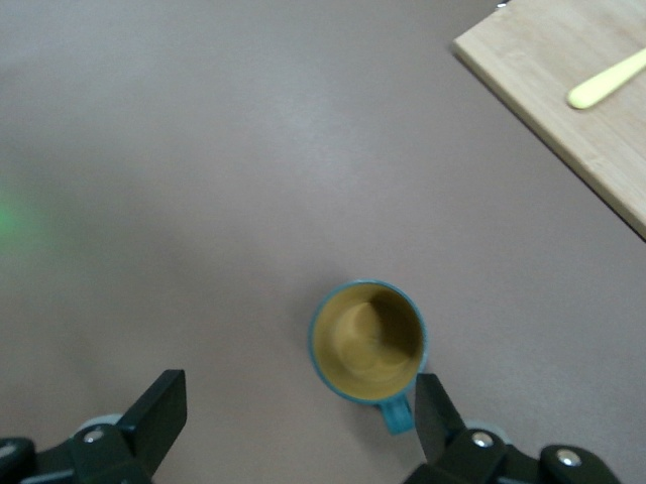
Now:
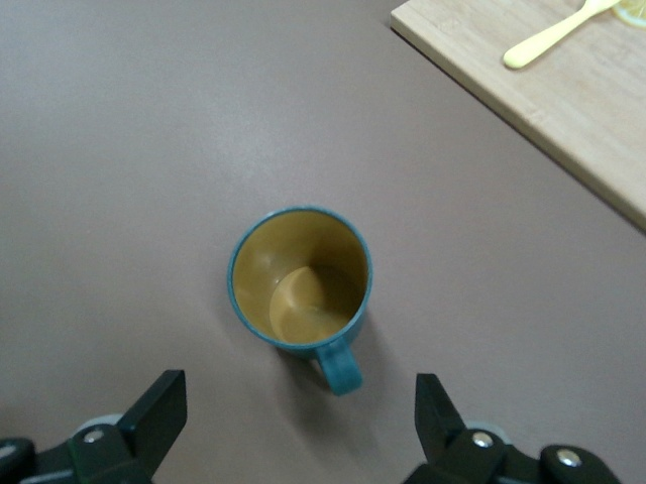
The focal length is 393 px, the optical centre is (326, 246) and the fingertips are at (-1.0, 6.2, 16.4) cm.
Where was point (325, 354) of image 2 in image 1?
[387, 408]
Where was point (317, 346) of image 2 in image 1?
[380, 403]
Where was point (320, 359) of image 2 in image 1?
[382, 411]
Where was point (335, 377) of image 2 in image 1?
[393, 425]
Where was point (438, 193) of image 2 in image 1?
[491, 234]
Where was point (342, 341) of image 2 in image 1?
[400, 398]
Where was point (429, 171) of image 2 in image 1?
[484, 213]
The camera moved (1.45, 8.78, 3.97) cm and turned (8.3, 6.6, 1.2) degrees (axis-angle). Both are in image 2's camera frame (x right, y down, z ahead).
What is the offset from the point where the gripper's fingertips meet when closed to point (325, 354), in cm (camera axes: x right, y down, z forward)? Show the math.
In image 1: (387, 408)
Lens distortion: small
Without the rotation = (387, 408) rotated by (-8.3, -6.6, -1.2) degrees = (348, 476)
Disparity in y = 476 - 354 = 122 px
Pixels from centre = 476 - 246 = 230 px
Depth = (focal length × move down - pixels from centre × move ahead) / disparity = (393 × 8.78 - 230 × 3.97) / 122 = (3450.54 - 913.1) / 122 = 2537.44 / 122 = 20.8 cm
Right of the camera = (x - centre x) × depth / focal length = (325 - 326) × 20.8 / 393 = -0.1 cm
Down from the camera = (y - centre y) × depth / focal length = (354 - 246) × 20.8 / 393 = 5.7 cm
Offset = (right, down, depth) - fingertips = (-0.1, 5.7, 20.8) - (-1.0, 6.2, 16.4) = (0.9, -0.5, 4.4) cm
If I closed now, would that point be between the fingertips? no
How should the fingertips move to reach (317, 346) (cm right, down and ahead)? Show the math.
In image 1: (380, 403)
Lens distortion: small
Without the rotation = (380, 403) rotated by (-8.3, -6.6, -1.2) degrees = (341, 471)
Disparity in y = 471 - 346 = 125 px
Pixels from centre = 471 - 246 = 225 px
Depth = (focal length × move down - pixels from centre × move ahead) / disparity = (393 × 8.78 - 225 × 3.97) / 125 = (3450.54 - 893.25) / 125 = 2557.29 / 125 = 20.5 cm
Right of the camera = (x - centre x) × depth / focal length = (317 - 326) × 20.5 / 393 = -0.5 cm
Down from the camera = (y - centre y) × depth / focal length = (346 - 246) × 20.5 / 393 = 5.2 cm
Offset = (right, down, depth) - fingertips = (-0.5, 5.2, 20.5) - (-1.0, 6.2, 16.4) = (0.5, -1.0, 4.1) cm
If I closed now, would that point be between the fingertips? no
